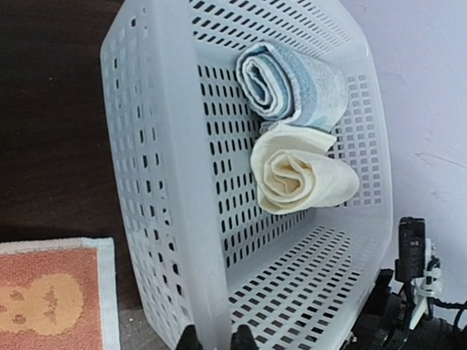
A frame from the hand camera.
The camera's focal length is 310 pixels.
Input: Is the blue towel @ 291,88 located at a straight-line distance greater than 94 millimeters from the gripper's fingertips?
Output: yep
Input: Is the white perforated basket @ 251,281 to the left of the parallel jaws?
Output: nope
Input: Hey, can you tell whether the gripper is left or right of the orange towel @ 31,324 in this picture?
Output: right
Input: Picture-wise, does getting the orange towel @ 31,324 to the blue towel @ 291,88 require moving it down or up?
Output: up
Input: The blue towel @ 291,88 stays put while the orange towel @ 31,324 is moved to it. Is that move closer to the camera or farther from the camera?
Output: farther
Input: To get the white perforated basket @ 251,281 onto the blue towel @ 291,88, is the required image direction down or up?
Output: up
